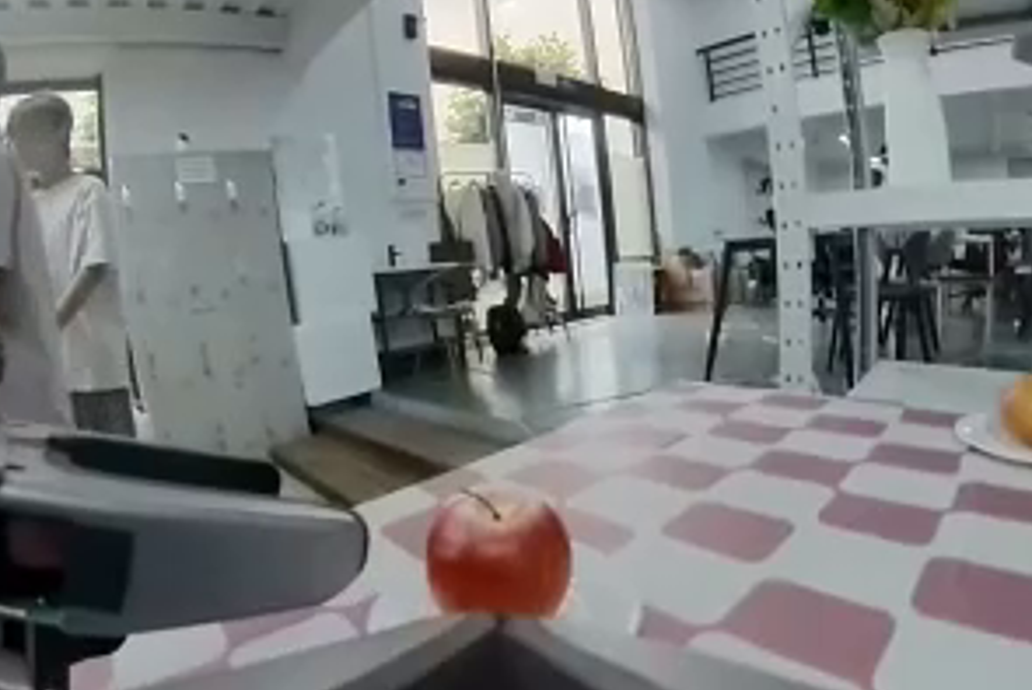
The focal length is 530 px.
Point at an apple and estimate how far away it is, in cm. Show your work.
Pixel: (498, 555)
Opposite edges: (425, 553), (571, 553)
Apparent size = 571 - 425 = 146 px
True size ≈ 7.5 cm
Depth = focal length * true size / apparent size = 530 * 7.5 / 146 = 27.2 cm
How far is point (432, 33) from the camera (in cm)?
386.7
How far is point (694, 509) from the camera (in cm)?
40.0
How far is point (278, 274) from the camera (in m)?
2.872
